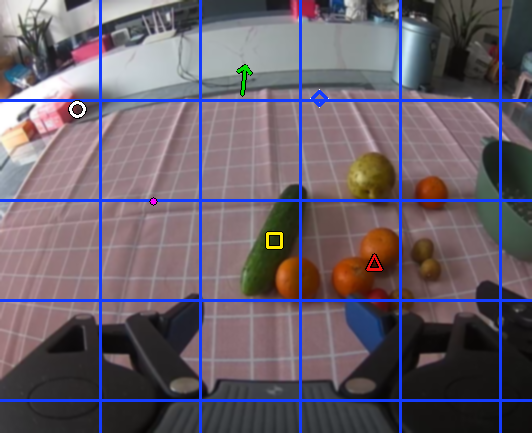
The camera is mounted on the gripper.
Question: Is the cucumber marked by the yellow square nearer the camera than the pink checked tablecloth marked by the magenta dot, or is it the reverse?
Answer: the cucumber

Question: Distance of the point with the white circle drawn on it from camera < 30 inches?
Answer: no

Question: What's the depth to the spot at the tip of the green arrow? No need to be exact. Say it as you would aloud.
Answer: sixty-three inches

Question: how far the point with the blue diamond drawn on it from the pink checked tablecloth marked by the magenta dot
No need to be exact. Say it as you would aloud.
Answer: fifteen inches

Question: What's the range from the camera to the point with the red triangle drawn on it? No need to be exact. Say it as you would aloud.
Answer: twelve inches

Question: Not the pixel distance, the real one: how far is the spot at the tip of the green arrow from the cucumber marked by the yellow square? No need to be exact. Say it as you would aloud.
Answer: sixty-two inches

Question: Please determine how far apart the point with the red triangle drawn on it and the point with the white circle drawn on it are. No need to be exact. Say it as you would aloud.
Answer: eighty-three inches

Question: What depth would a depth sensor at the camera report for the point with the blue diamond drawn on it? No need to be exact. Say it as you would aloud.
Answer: twenty-three inches

